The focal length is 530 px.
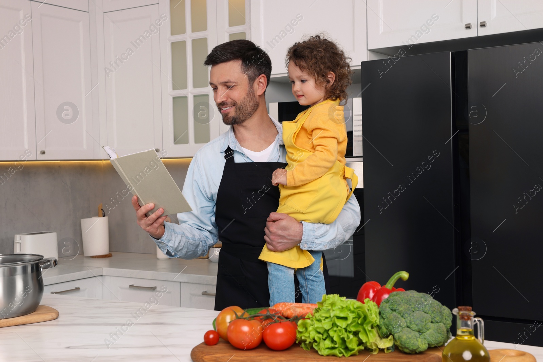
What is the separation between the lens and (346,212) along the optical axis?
5.70ft

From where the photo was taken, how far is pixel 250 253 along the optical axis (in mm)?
1652

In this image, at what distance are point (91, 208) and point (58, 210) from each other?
255mm

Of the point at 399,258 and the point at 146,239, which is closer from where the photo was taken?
the point at 399,258

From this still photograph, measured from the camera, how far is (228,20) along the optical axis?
273cm

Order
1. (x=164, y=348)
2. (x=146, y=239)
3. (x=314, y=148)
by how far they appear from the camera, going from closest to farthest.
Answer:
(x=164, y=348) → (x=314, y=148) → (x=146, y=239)

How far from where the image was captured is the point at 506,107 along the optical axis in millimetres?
1819

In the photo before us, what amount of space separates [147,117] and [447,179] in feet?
5.74

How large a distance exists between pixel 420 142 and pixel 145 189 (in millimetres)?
1092

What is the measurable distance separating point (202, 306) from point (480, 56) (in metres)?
1.67

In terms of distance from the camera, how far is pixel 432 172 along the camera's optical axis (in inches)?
76.6

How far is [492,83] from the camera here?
6.06 feet

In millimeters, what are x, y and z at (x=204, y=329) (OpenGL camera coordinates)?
(-159, -352, -1249)

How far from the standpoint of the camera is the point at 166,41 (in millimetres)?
2922

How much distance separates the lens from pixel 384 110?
2.04 m

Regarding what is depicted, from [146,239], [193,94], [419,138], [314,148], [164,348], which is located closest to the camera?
[164,348]

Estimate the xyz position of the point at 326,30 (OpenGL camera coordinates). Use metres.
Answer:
(0.24, 0.65, -2.30)

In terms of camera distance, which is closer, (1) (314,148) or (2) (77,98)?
(1) (314,148)

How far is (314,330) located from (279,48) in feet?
5.58

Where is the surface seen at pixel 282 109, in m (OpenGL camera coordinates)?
(0.05, 0.33, -2.40)

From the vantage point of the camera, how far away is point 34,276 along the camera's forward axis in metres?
1.37

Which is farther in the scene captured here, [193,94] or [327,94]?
[193,94]

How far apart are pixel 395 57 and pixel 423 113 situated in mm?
282
